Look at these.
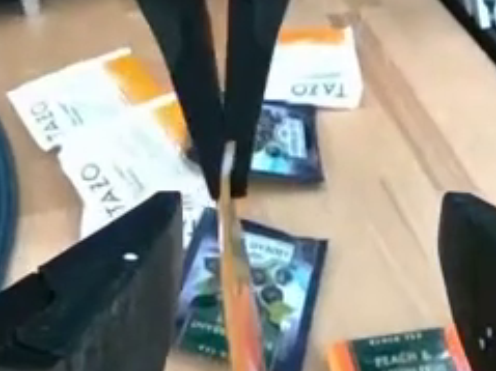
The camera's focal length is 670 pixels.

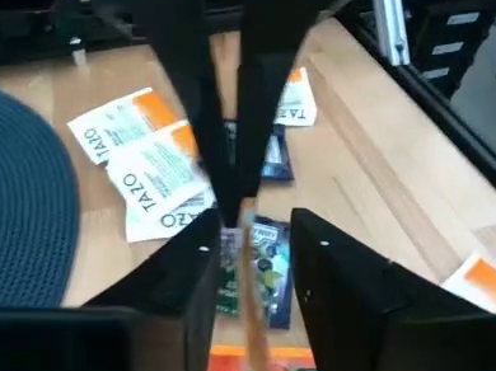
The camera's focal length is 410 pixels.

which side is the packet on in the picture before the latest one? left
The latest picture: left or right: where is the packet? left
